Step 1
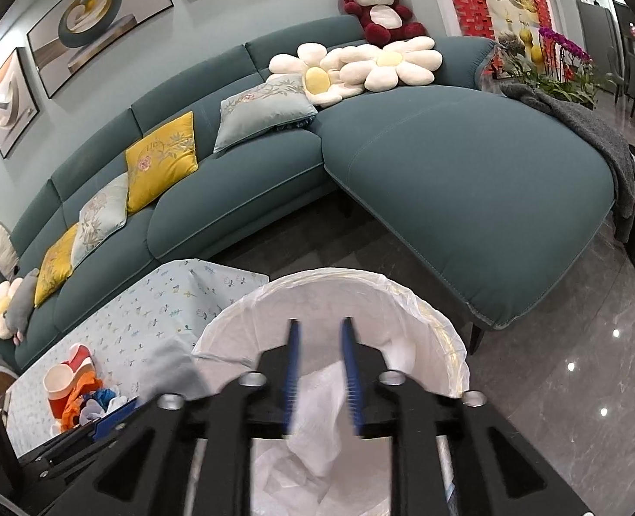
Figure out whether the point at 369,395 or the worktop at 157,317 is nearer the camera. the point at 369,395
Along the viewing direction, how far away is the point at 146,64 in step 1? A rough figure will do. 992 mm
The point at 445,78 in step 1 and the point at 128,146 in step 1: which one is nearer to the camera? the point at 445,78 in step 1
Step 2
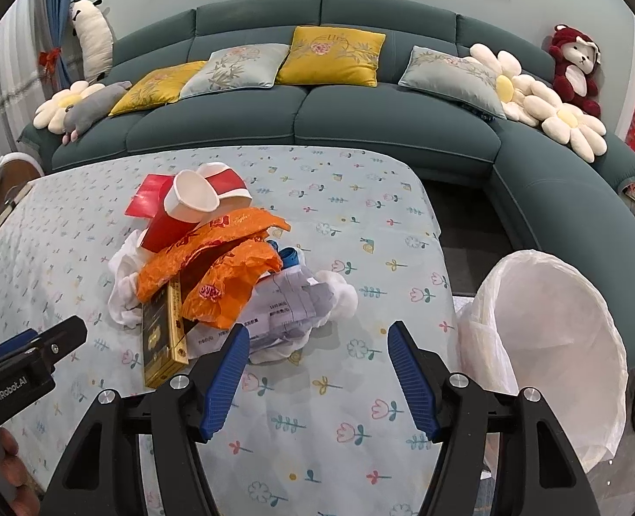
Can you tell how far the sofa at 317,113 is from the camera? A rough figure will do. 757 mm
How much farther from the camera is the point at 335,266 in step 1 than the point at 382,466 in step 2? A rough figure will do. 822 mm
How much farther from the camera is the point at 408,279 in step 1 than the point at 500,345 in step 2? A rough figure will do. 652 mm
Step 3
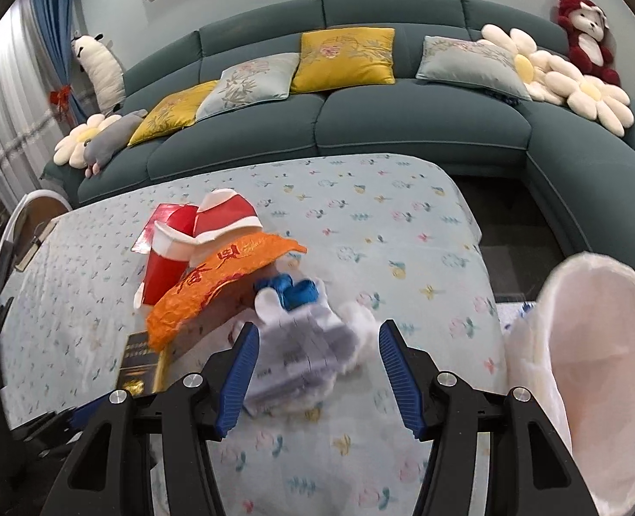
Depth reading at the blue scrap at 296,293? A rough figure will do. 209 mm
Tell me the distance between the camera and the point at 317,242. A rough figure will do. 270 mm
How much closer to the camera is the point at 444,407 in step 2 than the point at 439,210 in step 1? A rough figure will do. 350 mm
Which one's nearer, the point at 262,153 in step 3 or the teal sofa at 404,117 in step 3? the teal sofa at 404,117 in step 3
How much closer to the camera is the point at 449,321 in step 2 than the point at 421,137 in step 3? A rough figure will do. 468 mm
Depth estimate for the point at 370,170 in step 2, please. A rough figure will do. 383 mm
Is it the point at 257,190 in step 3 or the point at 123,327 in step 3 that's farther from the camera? the point at 257,190 in step 3
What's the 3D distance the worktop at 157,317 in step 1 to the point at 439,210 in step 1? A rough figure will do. 488 mm
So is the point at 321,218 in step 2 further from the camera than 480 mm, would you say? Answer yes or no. no
